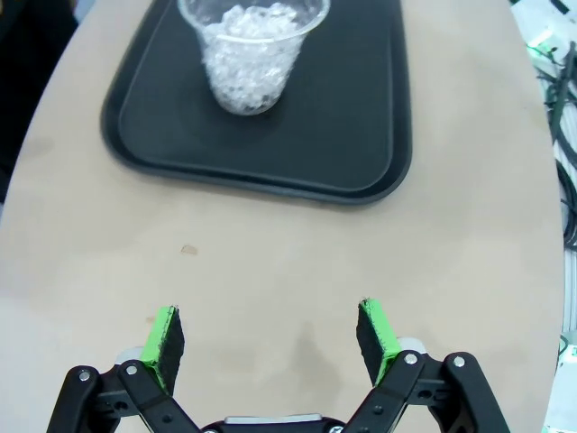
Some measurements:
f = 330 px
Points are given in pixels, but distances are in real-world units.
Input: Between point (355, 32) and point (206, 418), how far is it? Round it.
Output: 0.37 m
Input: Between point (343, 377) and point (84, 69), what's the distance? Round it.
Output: 0.36 m
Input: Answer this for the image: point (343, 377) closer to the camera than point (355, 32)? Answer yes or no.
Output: yes
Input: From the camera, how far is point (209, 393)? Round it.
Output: 0.21 m
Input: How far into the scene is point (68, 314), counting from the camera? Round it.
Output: 0.21 m
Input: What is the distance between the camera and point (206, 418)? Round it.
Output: 0.21 m
